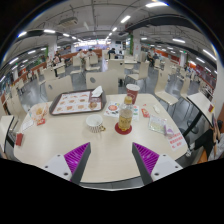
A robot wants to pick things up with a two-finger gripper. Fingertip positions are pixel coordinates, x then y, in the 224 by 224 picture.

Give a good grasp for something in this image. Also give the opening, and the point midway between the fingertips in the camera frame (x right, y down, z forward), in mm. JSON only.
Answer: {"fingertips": [[119, 104], [134, 104]], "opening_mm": 63, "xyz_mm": [61, -27, 355]}

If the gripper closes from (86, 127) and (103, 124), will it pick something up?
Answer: Yes

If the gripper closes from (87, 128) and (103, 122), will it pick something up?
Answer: Yes

